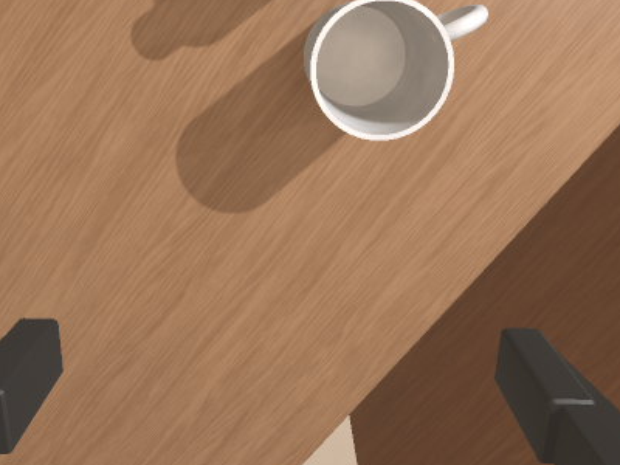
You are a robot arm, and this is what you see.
Query: From where this photo was taken, how far away is the spot at 544,140, in meters?
Result: 0.429
Query: Distance of the spot at 397,323 from the lens, in meters?
Result: 0.479
Query: How do the spot at 392,37 and the spot at 481,400 compare, which is closer to the camera?
Result: spot at 392,37
Query: Give me the depth of the mug located at 385,62. (in meters)
Result: 0.400
